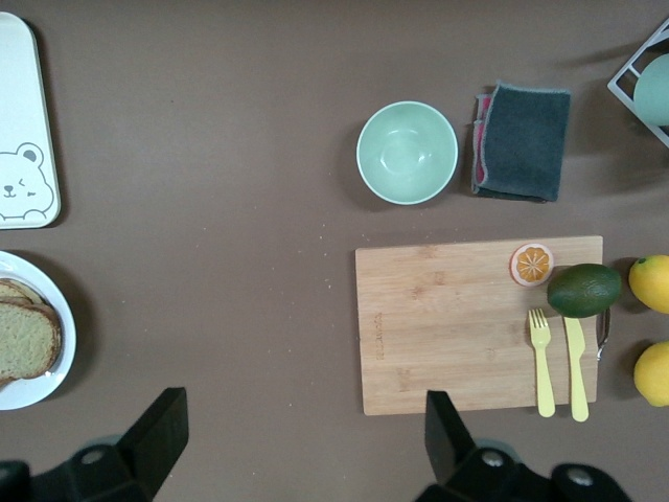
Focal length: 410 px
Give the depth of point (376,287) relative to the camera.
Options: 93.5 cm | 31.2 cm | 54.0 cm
54.0 cm
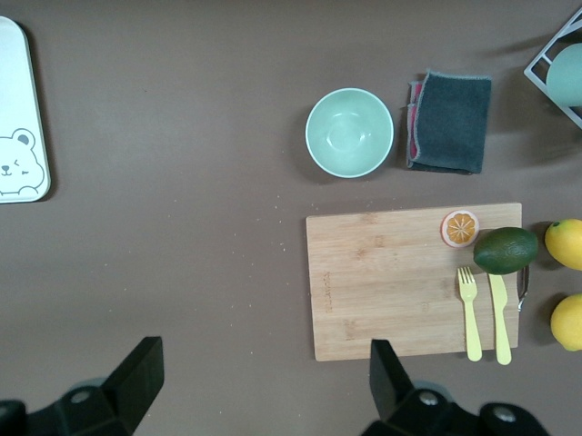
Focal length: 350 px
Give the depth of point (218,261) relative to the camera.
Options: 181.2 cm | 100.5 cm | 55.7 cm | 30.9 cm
55.7 cm
